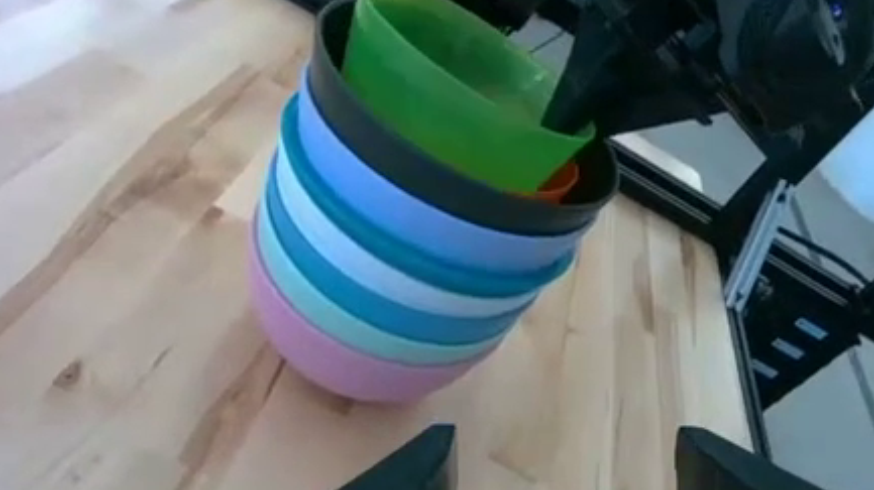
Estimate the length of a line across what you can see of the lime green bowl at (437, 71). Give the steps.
Real size ≈ 10.0 cm
Edges: (353, 18), (566, 160)
Size in pixels = sqrt((566 - 353)^2 + (160 - 18)^2) = 256 px
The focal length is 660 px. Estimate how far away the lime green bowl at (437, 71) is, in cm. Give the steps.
Depth = focal length * real size / size in pixels = 660 * 10.0 / 256 = 25.8 cm
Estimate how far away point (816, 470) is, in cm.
206.3
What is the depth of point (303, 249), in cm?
28.5
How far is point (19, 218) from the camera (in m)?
0.341
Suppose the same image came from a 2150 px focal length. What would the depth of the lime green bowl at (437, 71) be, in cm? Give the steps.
Depth = focal length * real size / size in pixels = 2150 * 10.0 / 256 = 84.0 cm
